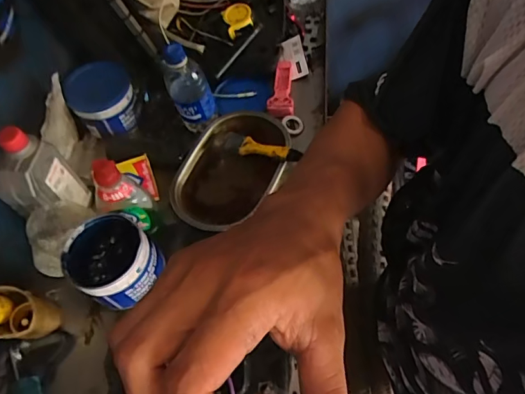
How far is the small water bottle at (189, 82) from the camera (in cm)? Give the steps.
Endpoints: (166, 46), (207, 125)
True size ~ 14.3 cm
Apparent size = sqrt((207 - 166)**2 + (125 - 46)**2) = 89 px
Focal length ~ 430 px
Depth = focal length * true size / apparent size = 430 * 14.3 / 89 = 69.1 cm
